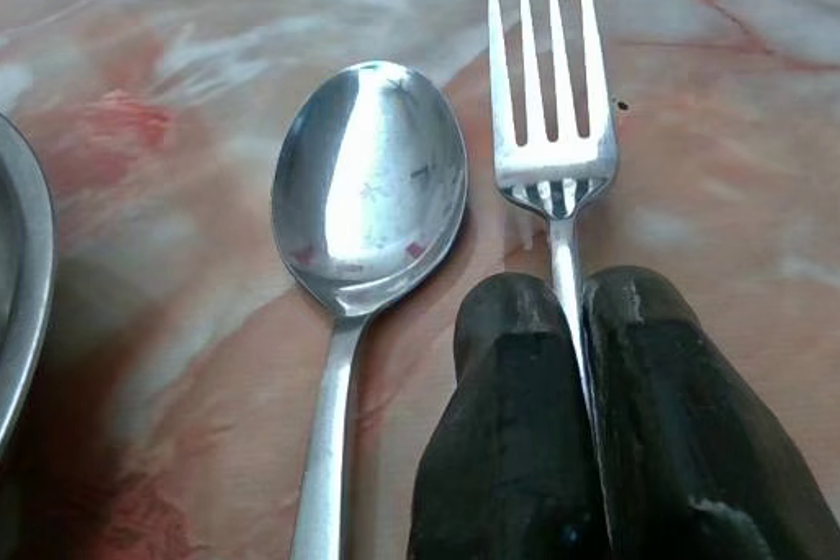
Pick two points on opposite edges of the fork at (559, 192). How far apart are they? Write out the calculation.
Real span ≈ 2.0 cm
Opposite edges: (505, 197), (604, 189)
Apparent span = sqrt((604 - 505)^2 + (197 - 189)^2) = 99 px
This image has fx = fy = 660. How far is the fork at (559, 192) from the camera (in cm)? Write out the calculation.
Distance from the camera = focal length * real span / apparent span = 660 * 2.0 / 99 = 13.3 cm
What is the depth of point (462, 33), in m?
0.186
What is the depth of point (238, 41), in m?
0.198
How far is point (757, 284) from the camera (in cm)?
12.1
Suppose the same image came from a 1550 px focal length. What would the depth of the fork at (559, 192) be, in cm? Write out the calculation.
Distance from the camera = focal length * real span / apparent span = 1550 * 2.0 / 99 = 31.3 cm
